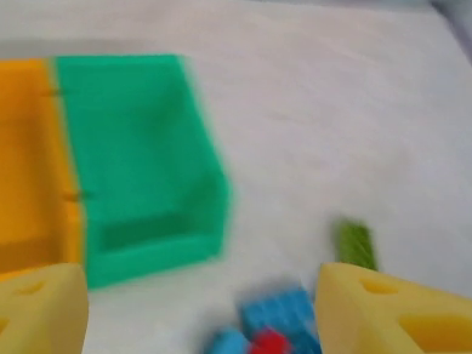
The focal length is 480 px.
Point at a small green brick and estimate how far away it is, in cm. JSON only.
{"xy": [353, 245], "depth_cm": 47.2}
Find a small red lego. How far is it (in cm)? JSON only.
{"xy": [269, 349], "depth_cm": 36.8}
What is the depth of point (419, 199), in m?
0.566
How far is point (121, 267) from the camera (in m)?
0.360
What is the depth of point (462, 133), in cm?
66.3
